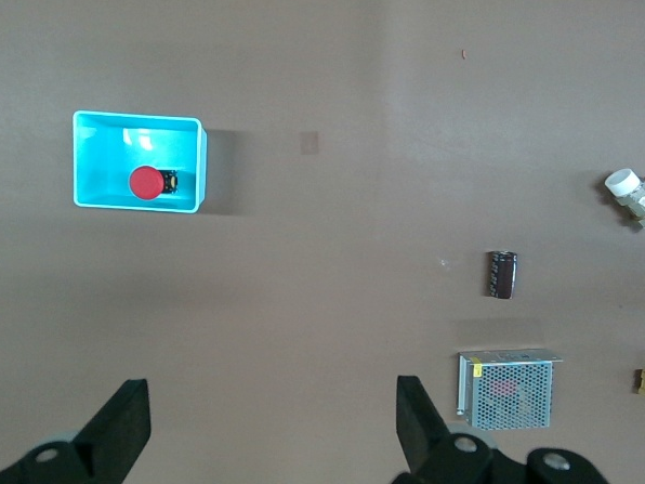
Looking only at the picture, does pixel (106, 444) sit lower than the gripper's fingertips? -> Yes.
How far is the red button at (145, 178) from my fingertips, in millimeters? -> About 369 millimeters from the red button at (145, 178).
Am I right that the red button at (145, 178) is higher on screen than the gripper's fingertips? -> Yes.
